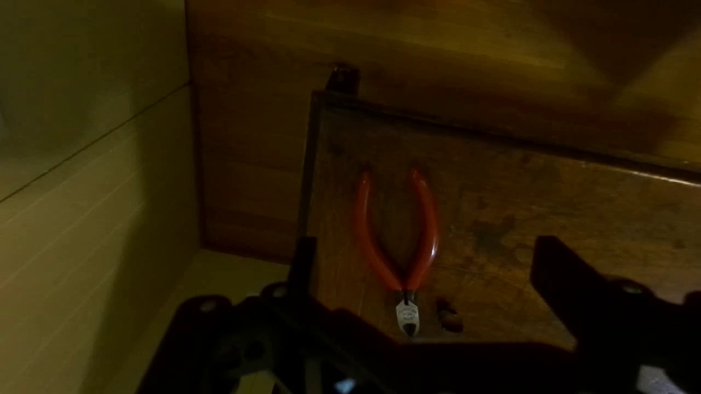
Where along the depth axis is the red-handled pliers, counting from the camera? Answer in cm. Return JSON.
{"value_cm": 26}

